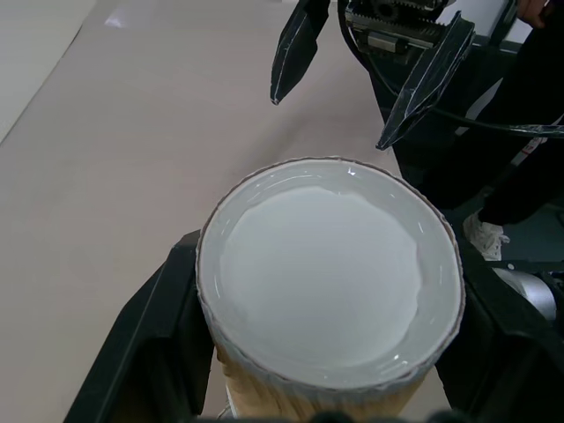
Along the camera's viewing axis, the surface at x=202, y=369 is 7.0 cm out.
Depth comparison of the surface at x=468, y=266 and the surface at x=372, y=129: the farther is the surface at x=372, y=129.
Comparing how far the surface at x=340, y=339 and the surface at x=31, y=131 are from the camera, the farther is the surface at x=31, y=131.
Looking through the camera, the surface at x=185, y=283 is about 6.7 cm away.
